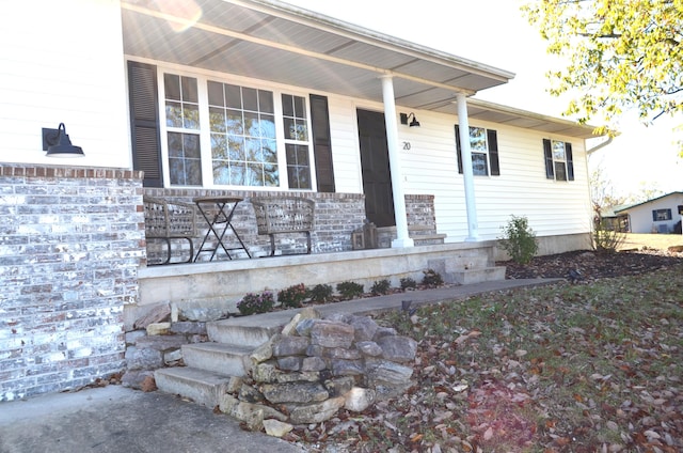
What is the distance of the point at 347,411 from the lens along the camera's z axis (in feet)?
11.2

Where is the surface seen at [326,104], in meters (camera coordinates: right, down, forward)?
(-0.24, -1.91, 8.31)

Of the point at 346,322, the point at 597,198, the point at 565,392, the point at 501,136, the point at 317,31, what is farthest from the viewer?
the point at 597,198

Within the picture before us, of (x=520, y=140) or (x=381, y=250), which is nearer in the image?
(x=381, y=250)

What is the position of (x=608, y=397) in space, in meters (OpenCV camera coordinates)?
(1.68, 1.08, 3.34)

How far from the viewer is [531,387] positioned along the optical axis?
3.44 meters

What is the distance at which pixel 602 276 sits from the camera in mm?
8406

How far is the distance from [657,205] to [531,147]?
24.0 meters

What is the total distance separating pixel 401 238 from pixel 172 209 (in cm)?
310

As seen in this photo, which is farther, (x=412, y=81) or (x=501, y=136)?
(x=501, y=136)

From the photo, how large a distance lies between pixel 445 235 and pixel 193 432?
6687 millimetres

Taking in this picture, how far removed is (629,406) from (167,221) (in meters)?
4.39

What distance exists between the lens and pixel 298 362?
356 cm

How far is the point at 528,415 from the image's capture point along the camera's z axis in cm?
314

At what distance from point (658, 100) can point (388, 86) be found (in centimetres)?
550

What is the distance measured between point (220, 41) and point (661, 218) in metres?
32.5

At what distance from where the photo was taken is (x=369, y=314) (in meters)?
4.56

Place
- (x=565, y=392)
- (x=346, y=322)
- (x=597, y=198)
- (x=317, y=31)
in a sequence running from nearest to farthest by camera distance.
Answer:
(x=565, y=392)
(x=346, y=322)
(x=317, y=31)
(x=597, y=198)

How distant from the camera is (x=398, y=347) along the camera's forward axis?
3.75m

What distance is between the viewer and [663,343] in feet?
14.1

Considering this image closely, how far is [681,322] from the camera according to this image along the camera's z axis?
4.88 meters

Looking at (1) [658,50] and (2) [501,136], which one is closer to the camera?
(1) [658,50]

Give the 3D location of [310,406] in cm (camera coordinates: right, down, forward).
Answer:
(-20, 114, 335)
